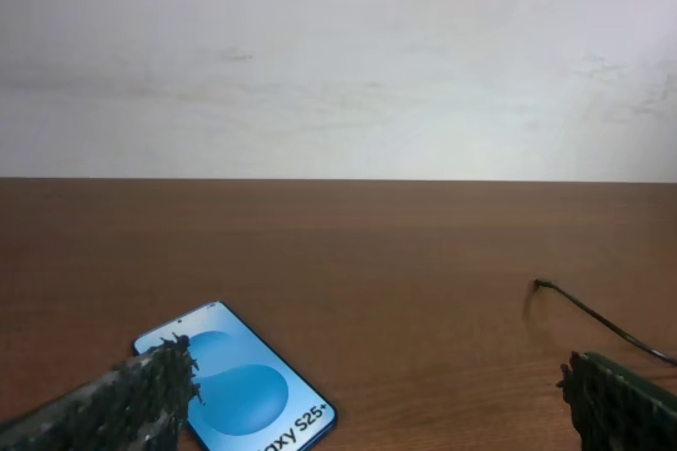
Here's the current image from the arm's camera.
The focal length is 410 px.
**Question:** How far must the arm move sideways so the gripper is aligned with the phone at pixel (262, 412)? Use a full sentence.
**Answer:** The off-center distance of the phone from the gripper centerline is 8.3 centimeters left.

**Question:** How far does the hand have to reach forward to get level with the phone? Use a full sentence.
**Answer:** Depth-wise, along the approach, the phone lies in front of the fingers by 11.8 centimeters.

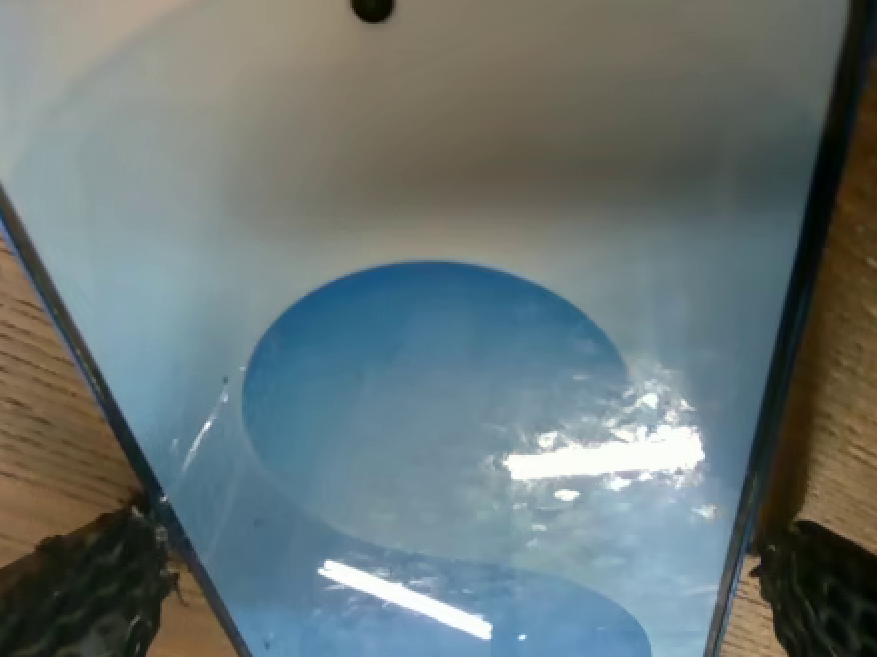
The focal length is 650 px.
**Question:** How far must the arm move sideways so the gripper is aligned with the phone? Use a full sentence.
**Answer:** The off-center distance of the phone from the gripper centerline is 0.6 centimeters left.

